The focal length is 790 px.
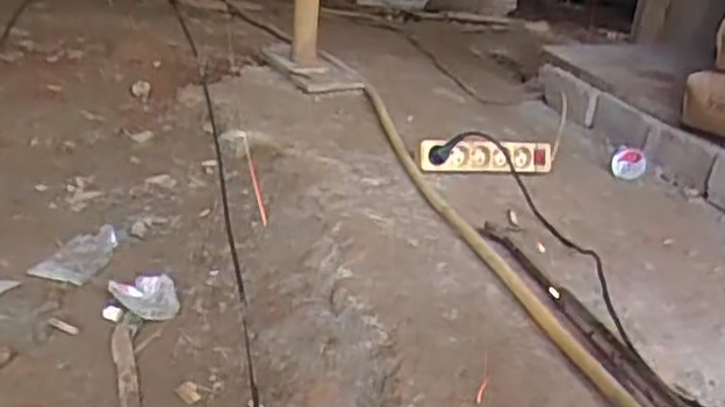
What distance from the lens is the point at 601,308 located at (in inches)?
41.28

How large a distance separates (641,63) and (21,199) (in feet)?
4.591

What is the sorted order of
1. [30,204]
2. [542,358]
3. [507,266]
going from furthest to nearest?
[30,204]
[507,266]
[542,358]

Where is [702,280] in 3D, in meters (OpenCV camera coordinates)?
(0.510, 0.116, 1.179)

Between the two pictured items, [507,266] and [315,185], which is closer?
[507,266]

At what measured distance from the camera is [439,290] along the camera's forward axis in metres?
1.025

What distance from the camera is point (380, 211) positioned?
1.243 metres

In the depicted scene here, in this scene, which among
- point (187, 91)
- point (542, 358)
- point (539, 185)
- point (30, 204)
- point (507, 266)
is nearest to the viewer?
point (542, 358)

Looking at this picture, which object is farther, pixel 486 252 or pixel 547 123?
pixel 547 123

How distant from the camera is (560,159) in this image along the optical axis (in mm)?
1521

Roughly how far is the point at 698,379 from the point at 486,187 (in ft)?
1.781

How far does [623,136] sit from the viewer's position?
171.0 centimetres

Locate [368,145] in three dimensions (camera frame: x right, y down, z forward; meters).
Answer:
(0.012, -0.105, 1.444)

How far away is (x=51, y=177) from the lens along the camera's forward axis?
1.396m

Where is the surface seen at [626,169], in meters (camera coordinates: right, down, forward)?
(0.522, -0.068, 1.556)

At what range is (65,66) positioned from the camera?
79.21 inches

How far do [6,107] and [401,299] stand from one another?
109.0 cm

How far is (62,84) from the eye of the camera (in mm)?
1930

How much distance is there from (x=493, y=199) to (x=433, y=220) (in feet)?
0.514

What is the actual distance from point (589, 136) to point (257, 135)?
29.58 inches

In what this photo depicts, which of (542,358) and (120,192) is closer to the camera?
(542,358)

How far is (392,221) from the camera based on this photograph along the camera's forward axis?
120.5 cm

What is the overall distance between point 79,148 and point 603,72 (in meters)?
1.183
